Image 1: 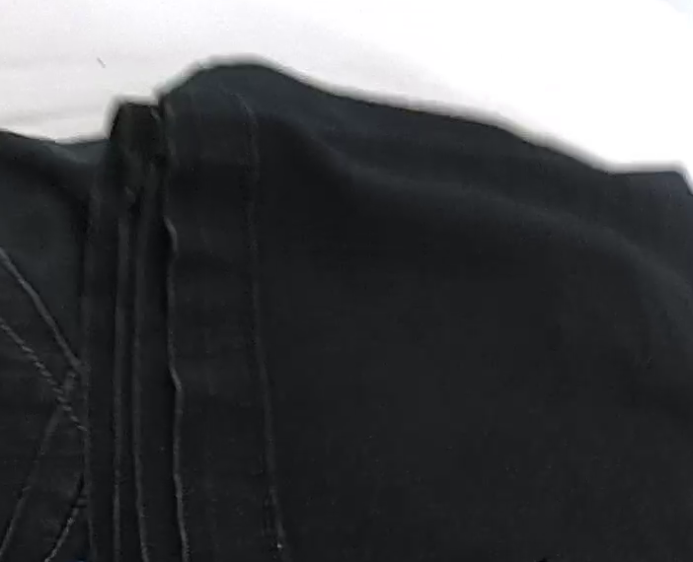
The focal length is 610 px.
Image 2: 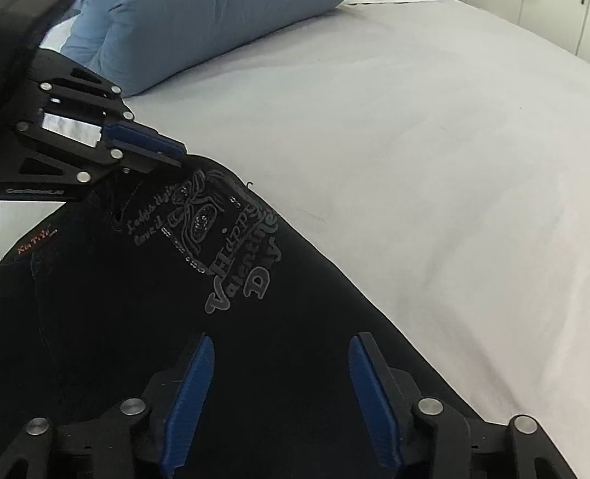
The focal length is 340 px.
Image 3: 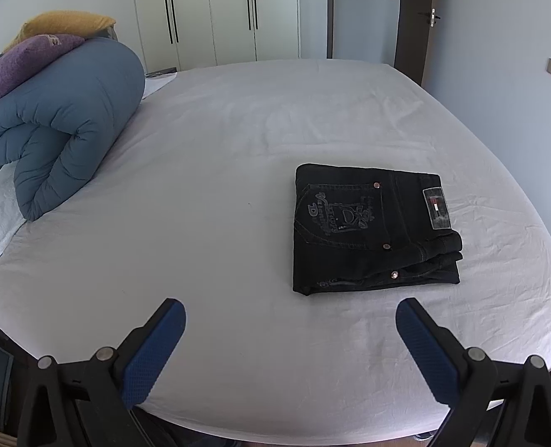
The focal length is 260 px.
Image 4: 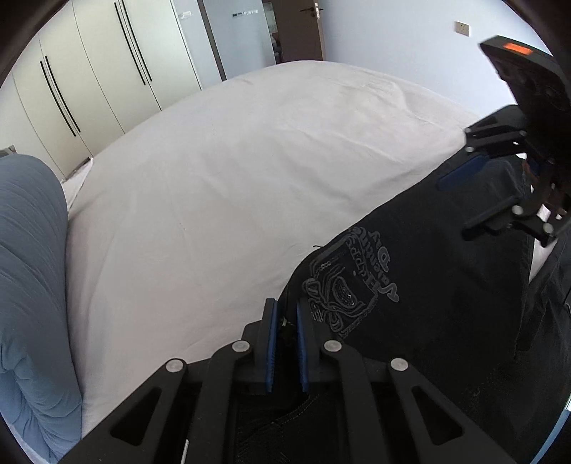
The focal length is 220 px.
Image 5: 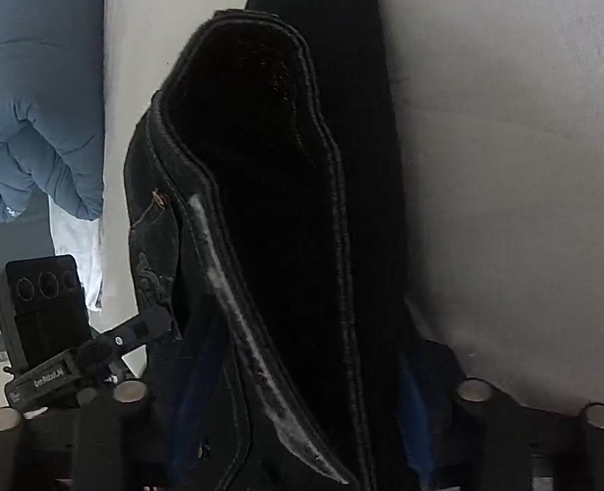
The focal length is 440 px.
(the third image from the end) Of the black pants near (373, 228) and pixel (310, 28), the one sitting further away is pixel (310, 28).
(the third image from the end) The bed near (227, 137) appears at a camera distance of 25.8 inches.
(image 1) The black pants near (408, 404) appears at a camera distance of 5.6 inches.
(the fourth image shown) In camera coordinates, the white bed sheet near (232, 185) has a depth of 14.3 inches.
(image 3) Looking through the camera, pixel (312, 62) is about 47.4 inches away.
